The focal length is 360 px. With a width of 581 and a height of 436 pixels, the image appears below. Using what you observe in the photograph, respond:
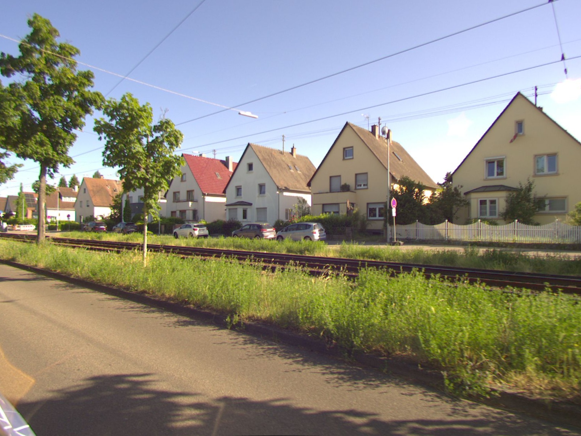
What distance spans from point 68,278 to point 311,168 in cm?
4373

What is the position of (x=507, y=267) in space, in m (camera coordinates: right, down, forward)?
(6.62, 1.46, 11.29)

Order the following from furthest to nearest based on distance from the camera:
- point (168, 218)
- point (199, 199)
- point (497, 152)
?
point (168, 218), point (199, 199), point (497, 152)

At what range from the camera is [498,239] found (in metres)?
21.2

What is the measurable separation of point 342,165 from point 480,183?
39.8 feet

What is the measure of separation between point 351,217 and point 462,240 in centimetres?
996

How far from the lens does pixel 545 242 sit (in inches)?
782

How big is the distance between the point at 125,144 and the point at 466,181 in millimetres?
25933

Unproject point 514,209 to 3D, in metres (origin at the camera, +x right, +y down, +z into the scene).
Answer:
(14.53, -0.52, 24.02)

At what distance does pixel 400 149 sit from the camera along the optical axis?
1705 inches

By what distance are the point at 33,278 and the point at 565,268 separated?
49.4 ft

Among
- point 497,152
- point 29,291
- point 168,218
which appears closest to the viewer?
point 29,291

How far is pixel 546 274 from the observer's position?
10556 millimetres

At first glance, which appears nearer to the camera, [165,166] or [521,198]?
[165,166]

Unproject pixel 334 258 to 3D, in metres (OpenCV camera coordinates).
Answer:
(1.84, 1.64, 15.22)

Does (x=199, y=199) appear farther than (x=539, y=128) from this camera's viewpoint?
Yes

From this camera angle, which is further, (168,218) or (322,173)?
(168,218)

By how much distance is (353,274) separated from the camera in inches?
446

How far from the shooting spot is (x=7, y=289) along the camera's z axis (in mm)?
8450

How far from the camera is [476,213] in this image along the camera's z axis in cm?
2625

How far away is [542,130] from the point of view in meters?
25.0

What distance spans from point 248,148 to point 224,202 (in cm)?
1167

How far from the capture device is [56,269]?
1021 centimetres
